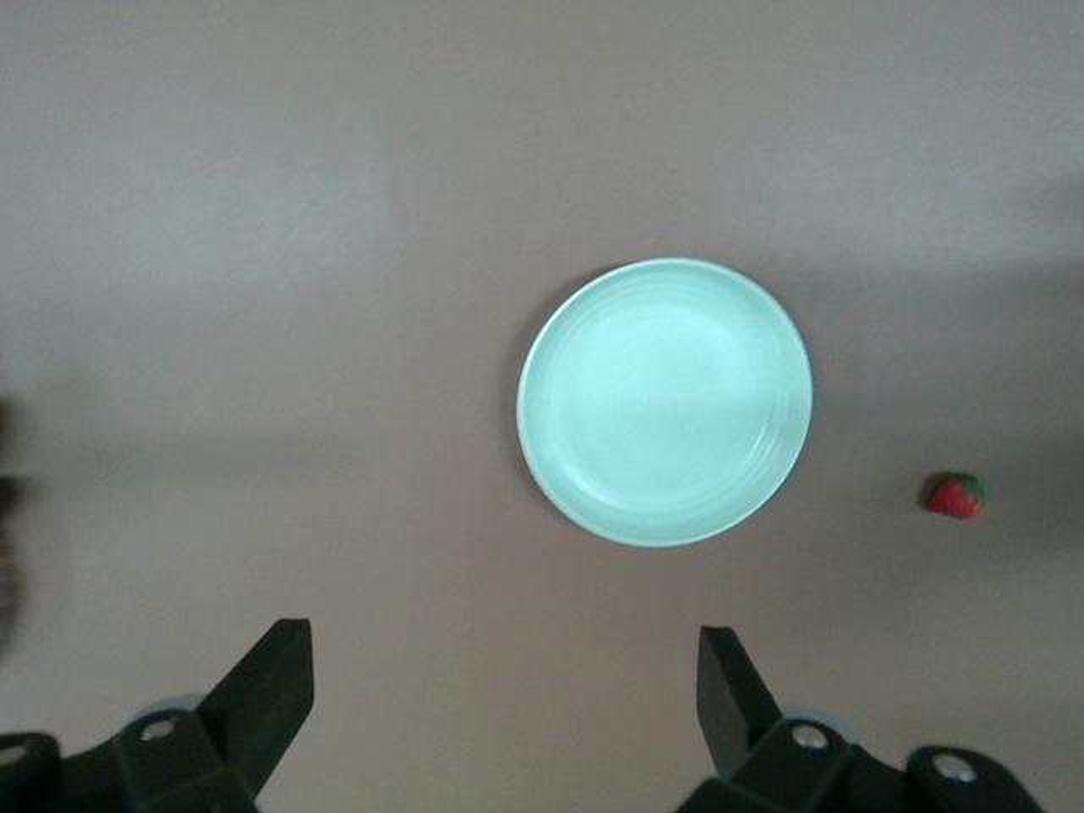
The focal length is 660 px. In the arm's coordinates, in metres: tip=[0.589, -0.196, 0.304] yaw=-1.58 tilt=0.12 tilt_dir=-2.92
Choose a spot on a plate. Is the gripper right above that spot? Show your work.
Plate: at (664, 405)
Going straight down, the gripper lands at: (519, 420)
Offset right in the image ≈ 0.102 m
Offset up in the image ≈ 0.002 m
Image right, in the arm's axes = (cos(yaw), sin(yaw)) = (cos(-1.58), sin(-1.58)) = (-0.009, -1.000)
Image up, in the arm's axes = (-sin(yaw), cos(yaw)) = (1.000, -0.009)
Move = offset right * image right + offset up * image up = 0.102 * (-0.009, -1.000) + 0.002 * (1.000, -0.009) = (0.001, -0.102) m
Goal = tip + move = (0.589, -0.196) + (0.001, -0.102) = (0.590, -0.298) m
Distance to move = sqrt(0.001^2 + (-0.102)^2) = 0.102 m
Lined up (within 0.02 m)? 0.102 >= 0.02, so no
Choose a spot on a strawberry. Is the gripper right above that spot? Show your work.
Strawberry: at (957, 495)
Going straight down, the gripper lands at: (519, 420)
Offset right in the image ≈ 0.311 m
Offset up in the image ≈ -0.066 m
Image right, in the arm's axes = (cos(yaw), sin(yaw)) = (cos(-1.58), sin(-1.58)) = (-0.009, -1.000)
Image up, in the arm's axes = (-sin(yaw), cos(yaw)) = (1.000, -0.009)
Move = offset right * image right + offset up * image up = 0.311 * (-0.009, -1.000) + (-0.066) * (1.000, -0.009) = (-0.069, -0.310) m
Goal = tip + move = (0.589, -0.196) + (-0.069, -0.310) = (0.520, -0.506) m
Distance to move = sqrt((-0.069)^2 + (-0.310)^2) = 0.318 m
Lined up (within 0.02 m)? 0.318 >= 0.02, so no
